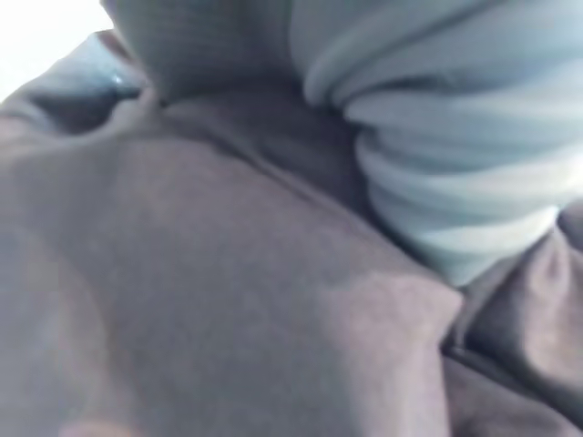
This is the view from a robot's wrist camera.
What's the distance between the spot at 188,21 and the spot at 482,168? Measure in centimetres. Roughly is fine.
9 centimetres
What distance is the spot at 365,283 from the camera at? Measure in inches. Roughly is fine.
3 inches
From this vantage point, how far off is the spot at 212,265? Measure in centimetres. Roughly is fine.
8 centimetres
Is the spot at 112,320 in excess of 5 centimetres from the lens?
yes
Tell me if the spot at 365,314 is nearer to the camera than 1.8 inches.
no
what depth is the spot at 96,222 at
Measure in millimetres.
89 millimetres
